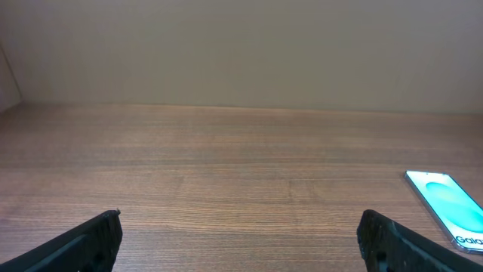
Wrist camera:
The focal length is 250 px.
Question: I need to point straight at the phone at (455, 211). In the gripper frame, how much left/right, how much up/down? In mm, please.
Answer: Right 292 mm, down 164 mm

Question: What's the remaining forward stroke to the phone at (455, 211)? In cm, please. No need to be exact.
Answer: 18 cm

